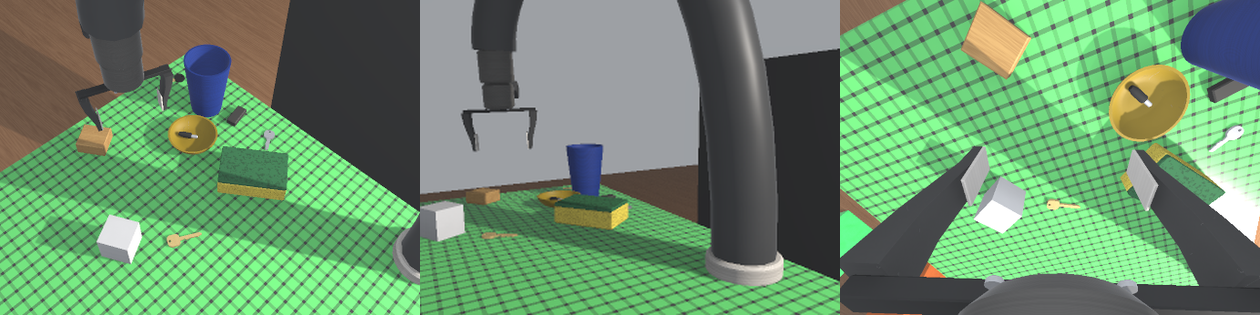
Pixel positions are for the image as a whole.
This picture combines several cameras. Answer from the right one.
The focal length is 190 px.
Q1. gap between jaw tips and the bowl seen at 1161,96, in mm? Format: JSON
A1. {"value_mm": 166}

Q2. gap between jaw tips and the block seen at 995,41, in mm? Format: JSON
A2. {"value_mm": 127}

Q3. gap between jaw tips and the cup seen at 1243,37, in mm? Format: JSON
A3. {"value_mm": 144}

